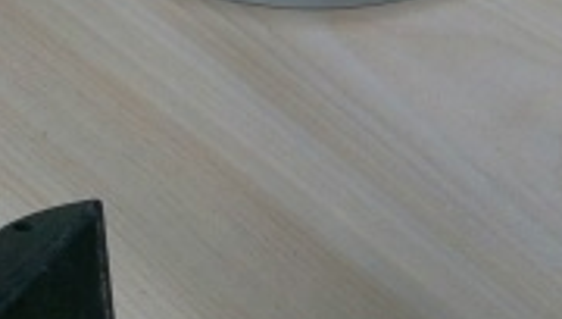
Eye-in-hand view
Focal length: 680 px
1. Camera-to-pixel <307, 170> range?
The camera is 18.5 centimetres from pixel <307, 170>.
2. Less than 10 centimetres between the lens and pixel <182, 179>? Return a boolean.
False
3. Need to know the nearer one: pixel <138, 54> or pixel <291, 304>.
Should be pixel <291, 304>.
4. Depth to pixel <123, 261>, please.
I'd estimate 18.3 centimetres.
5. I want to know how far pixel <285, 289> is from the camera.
Its depth is about 17.5 centimetres.
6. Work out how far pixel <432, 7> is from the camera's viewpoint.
19.6 centimetres or so.
